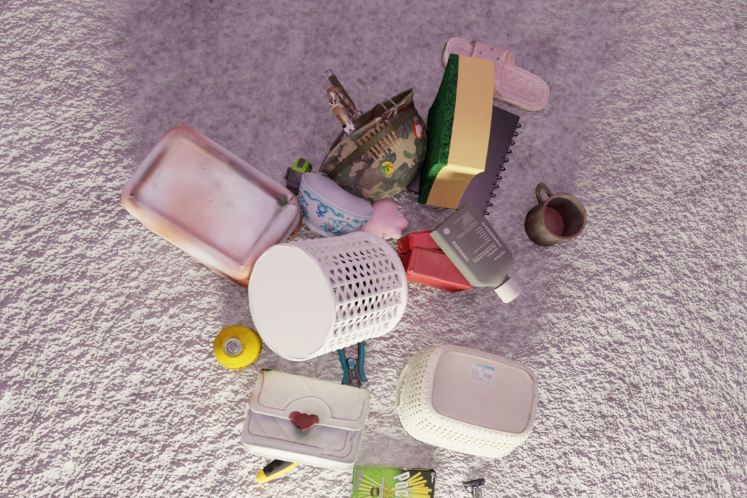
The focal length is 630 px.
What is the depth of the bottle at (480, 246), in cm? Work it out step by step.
Opposite edges: (449, 216), (516, 298)
Actual size ≈ 17.7 cm
Apparent size = √((516 - 449)² + (298 - 216)²) = 106 px
Depth = focal length · actual size / apparent size = 630 · 17.7 / 106 = 105.2 cm
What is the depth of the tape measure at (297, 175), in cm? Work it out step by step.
Opposite edges: (305, 159), (287, 188)
Actual size ≈ 6.4 cm
Apparent size = √((305 - 287)² + (188 - 159)²) = 34 px
Depth = focal length · actual size / apparent size = 630 · 6.4 / 34 = 118.6 cm
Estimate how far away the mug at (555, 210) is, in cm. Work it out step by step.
Opposite edges: (565, 192), (546, 246)
Actual size ≈ 11.0 cm
Apparent size = √((565 - 546)² + (246 - 192)²) = 57 px
Depth = focal length · actual size / apparent size = 630 · 11.0 / 57 = 121.6 cm
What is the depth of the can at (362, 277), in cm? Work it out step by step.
Opposite edges: (371, 235), (371, 318)
Actual size ≈ 15.2 cm
Apparent size = 318 - 235 = 83 px
Depth = focal length · actual size / apparent size = 630 · 15.2 / 83 = 115.4 cm
